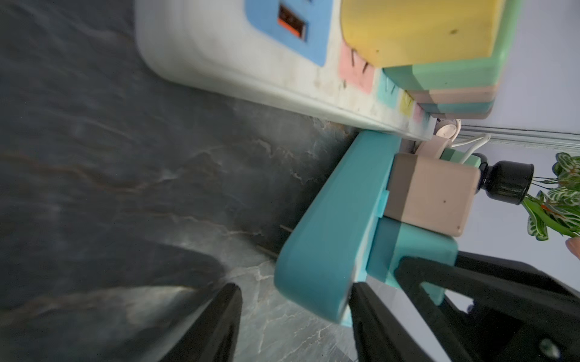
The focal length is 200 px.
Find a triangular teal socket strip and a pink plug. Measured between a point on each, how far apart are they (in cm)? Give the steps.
Triangular teal socket strip: at (338, 212), depth ≈ 10.0 cm
Pink plug: at (430, 194), depth ≈ 12.0 cm
Gap across the image ≈ 5.9 cm
Depth gap = 12.0 - 10.0 = 2.0 cm
Straight-line distance = sqrt(gap across the image^2 + depth gap^2) = sqrt(5.9^2 + 2.0^2) = 6.2 cm
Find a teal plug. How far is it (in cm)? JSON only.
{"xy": [410, 251], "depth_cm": 12.3}
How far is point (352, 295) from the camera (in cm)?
8.7
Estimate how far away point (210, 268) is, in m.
0.090
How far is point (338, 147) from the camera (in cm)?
14.8
